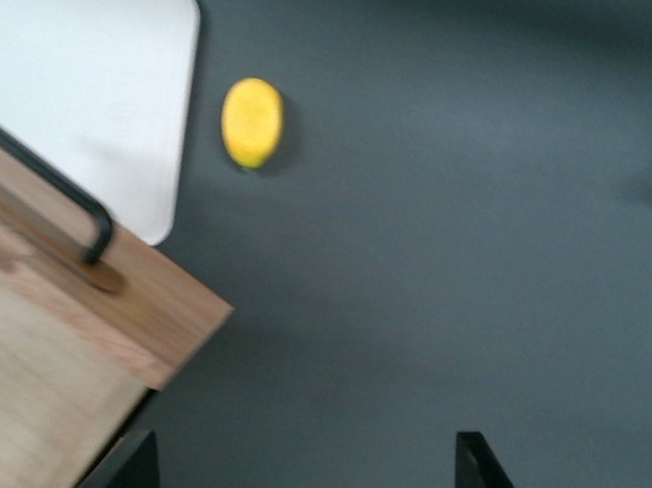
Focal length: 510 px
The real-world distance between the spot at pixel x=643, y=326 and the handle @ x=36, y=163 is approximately 59 cm.
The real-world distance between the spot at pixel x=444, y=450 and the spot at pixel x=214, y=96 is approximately 47 cm.
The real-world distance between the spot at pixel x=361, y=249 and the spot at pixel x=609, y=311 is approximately 28 cm.
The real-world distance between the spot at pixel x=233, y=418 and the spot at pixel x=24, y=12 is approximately 48 cm.
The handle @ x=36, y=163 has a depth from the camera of 24 cm.
